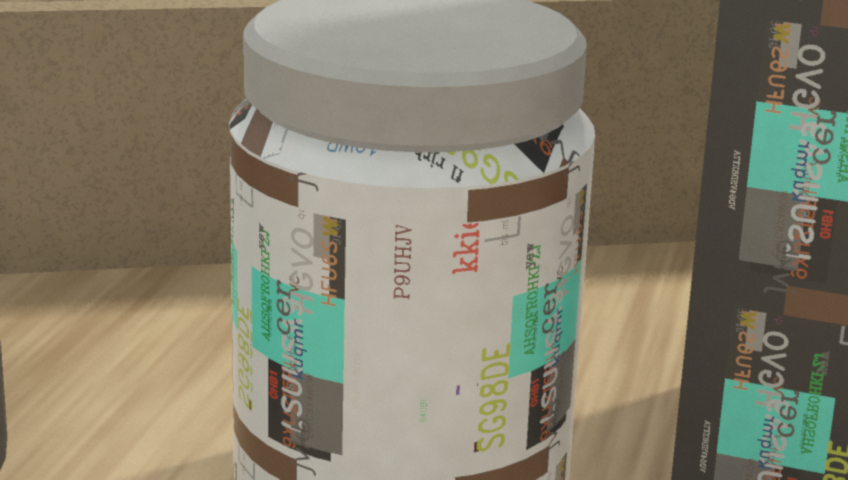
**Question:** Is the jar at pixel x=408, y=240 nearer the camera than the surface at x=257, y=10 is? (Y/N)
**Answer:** Y

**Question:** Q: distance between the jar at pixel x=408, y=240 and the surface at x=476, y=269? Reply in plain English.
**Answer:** Around 1.4 centimeters.

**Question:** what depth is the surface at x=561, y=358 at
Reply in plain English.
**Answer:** About 33.6 centimeters from the camera.

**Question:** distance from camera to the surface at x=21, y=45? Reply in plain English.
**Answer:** I'd say 44.9 centimeters.

